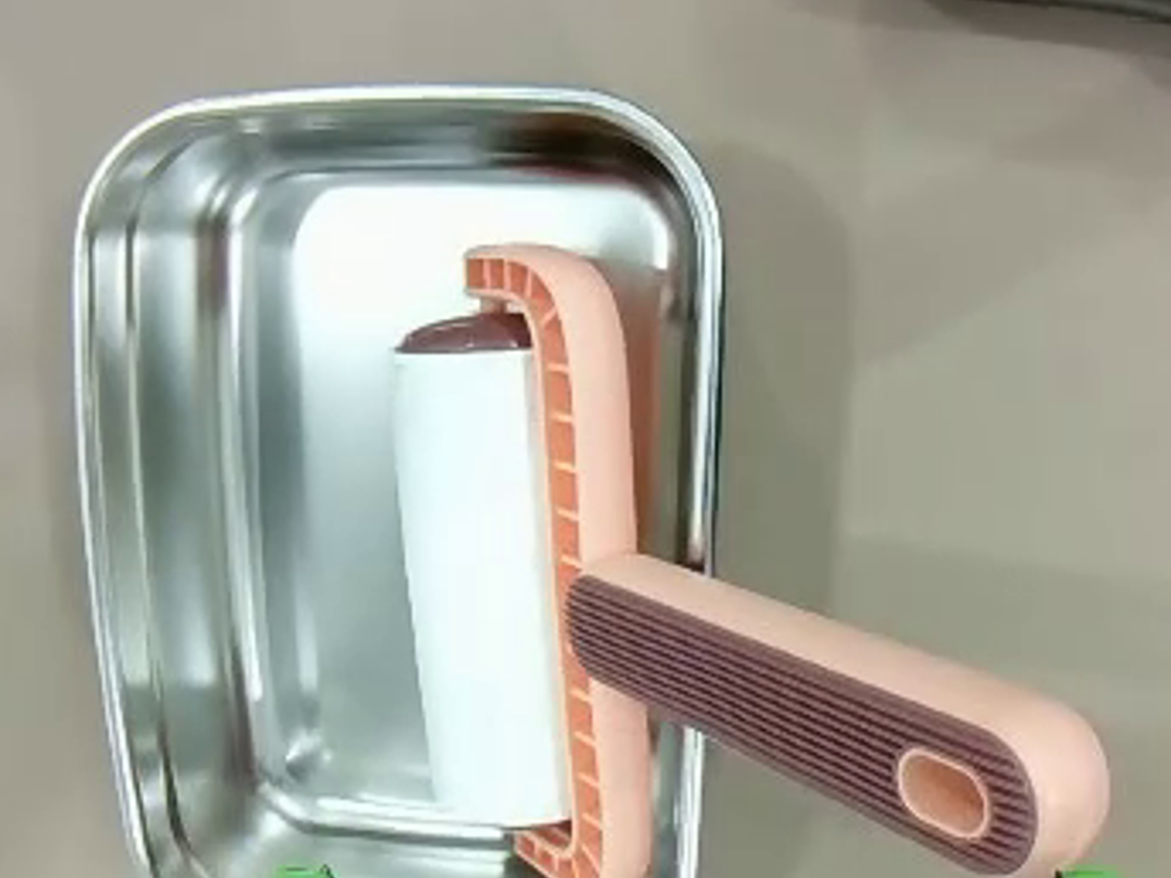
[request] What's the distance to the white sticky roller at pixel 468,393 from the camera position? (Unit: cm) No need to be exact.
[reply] About 23 centimeters.
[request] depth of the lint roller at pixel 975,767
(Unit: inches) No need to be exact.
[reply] 6 inches, roughly.
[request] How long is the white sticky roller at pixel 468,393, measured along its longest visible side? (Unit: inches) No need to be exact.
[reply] close to 4 inches
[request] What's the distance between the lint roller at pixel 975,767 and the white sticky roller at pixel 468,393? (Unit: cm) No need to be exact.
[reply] Around 13 centimeters, point to point.
